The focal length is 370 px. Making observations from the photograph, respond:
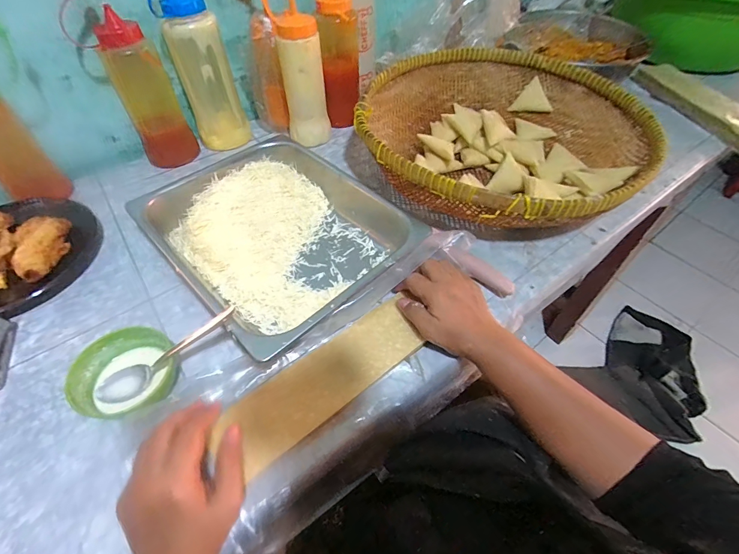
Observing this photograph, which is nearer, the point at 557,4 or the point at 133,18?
the point at 133,18

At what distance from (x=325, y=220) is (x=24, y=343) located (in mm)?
388

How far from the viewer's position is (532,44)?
75.3 centimetres

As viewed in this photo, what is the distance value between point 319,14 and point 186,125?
0.944 ft

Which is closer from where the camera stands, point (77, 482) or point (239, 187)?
point (77, 482)

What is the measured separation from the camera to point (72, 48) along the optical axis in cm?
52.9

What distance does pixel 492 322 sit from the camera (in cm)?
40.0

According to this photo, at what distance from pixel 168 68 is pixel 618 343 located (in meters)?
1.441

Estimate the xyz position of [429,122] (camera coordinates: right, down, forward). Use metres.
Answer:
(0.113, -0.289, 0.688)

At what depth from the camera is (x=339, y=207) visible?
0.547 meters

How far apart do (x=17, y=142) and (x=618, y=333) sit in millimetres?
1587

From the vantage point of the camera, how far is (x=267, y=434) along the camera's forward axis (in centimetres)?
34.7

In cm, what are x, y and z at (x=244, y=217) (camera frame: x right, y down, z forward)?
(-16.8, -7.9, 49.4)

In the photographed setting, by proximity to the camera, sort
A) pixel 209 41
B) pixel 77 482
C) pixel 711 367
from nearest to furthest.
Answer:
pixel 77 482 → pixel 209 41 → pixel 711 367

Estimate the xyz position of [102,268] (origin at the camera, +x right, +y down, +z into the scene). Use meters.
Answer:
(-0.361, -0.012, 0.498)

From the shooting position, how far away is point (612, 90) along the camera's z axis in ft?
1.973

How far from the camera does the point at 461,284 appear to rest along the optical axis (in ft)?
1.351

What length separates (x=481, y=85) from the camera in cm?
70.4

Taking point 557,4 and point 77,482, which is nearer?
point 77,482

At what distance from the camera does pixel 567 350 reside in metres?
1.329

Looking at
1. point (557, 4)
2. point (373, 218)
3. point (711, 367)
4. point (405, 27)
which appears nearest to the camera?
point (373, 218)

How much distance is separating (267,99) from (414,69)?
0.874 ft

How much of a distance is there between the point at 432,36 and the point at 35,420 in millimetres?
894
